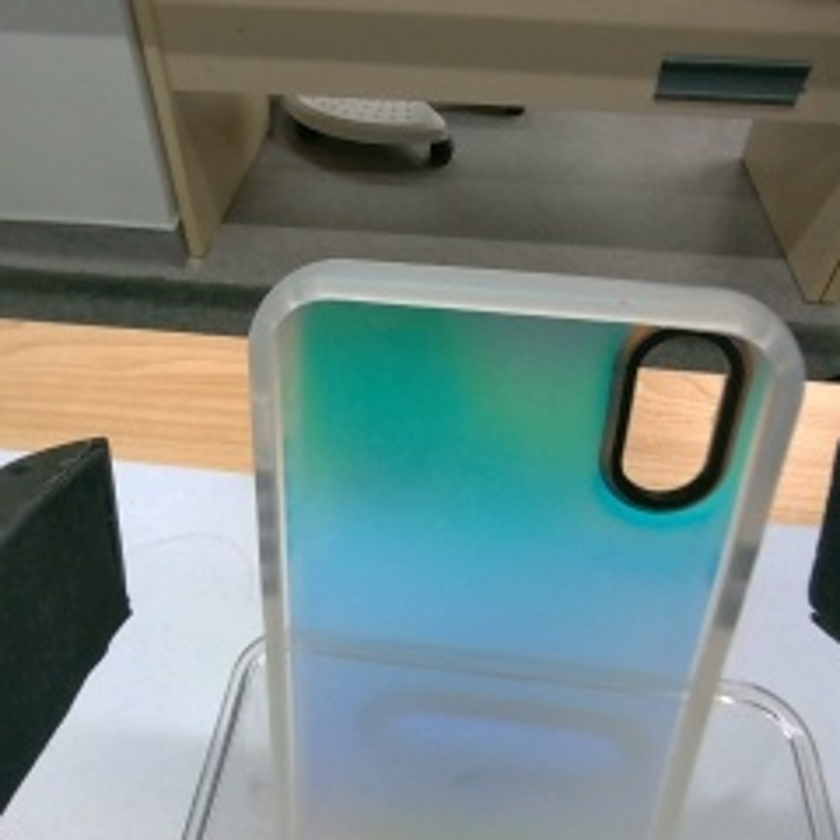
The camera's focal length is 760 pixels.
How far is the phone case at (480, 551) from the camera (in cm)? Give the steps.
True size ~ 7.6 cm
Opposite edges: (264, 551), (754, 551)
Size in the image = 754 - 264 = 490 px
Distance = focal length * true size / size in the image = 760 * 7.6 / 490 = 11.8 cm
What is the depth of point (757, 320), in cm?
9.7
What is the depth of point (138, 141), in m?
1.31
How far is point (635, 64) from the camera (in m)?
1.15
